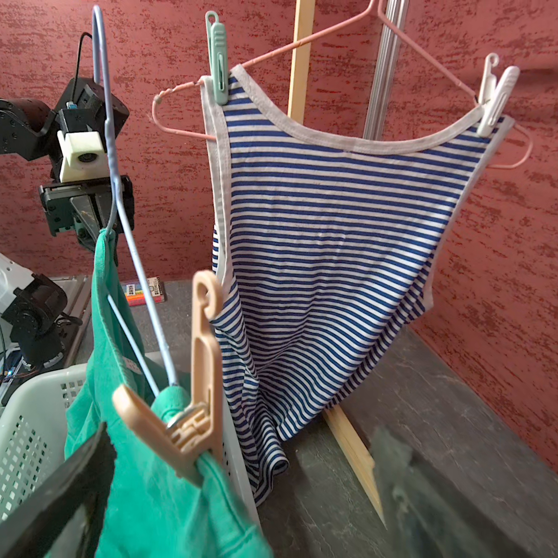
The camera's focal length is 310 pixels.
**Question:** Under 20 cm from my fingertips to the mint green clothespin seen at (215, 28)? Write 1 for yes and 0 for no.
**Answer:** 0

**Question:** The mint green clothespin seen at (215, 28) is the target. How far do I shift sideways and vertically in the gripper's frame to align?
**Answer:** left: 2.4 cm, up: 14.4 cm

